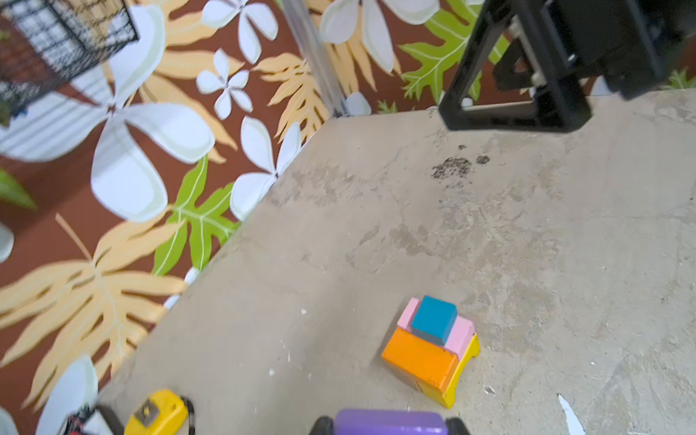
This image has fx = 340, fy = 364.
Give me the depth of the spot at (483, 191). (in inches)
Depth: 16.7 in.
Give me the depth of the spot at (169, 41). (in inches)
Depth: 21.5 in.
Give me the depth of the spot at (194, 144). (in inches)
Depth: 22.8 in.
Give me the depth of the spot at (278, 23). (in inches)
Depth: 27.3 in.
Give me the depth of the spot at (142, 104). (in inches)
Depth: 20.6 in.
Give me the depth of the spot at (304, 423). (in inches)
Depth: 12.3 in.
